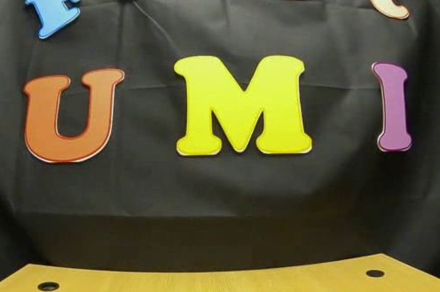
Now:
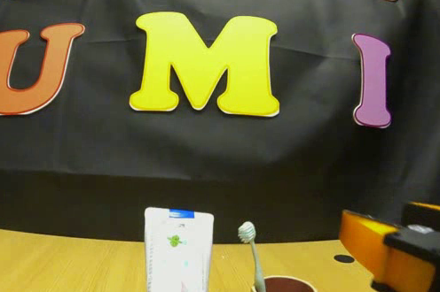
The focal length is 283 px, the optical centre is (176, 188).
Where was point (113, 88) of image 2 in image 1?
[159, 133]
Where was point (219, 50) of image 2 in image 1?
[254, 93]
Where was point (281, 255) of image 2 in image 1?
[321, 277]
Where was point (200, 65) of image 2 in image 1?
[238, 109]
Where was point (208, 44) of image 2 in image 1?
[243, 88]
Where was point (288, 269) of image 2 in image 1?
[329, 289]
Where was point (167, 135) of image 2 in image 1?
[213, 177]
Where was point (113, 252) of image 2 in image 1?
[172, 284]
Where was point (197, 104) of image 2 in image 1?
[238, 147]
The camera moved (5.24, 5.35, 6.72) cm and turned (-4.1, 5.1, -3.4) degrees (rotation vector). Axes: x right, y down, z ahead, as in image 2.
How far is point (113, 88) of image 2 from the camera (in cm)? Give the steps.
In image 1: (159, 133)
Lens distortion: too large to triangulate
Depth by eye: about 58.5 cm
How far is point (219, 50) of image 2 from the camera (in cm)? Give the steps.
In image 1: (254, 93)
Lens distortion: too large to triangulate
Depth by eye: about 57.5 cm
